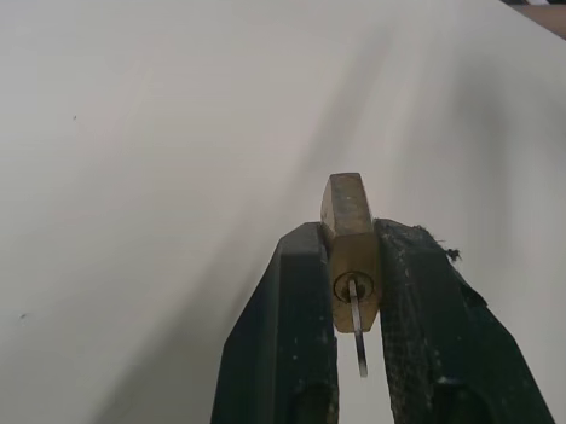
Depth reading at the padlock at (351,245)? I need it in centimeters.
9 cm.

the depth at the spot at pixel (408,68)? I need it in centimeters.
30 cm.

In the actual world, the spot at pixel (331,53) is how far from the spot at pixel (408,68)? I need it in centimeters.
6 cm.

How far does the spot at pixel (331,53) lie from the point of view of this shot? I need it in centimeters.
28 cm.

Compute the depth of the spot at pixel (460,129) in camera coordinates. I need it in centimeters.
27 cm.

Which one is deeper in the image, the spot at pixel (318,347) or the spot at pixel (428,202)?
The spot at pixel (428,202).

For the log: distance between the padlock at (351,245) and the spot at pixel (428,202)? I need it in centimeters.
15 cm.

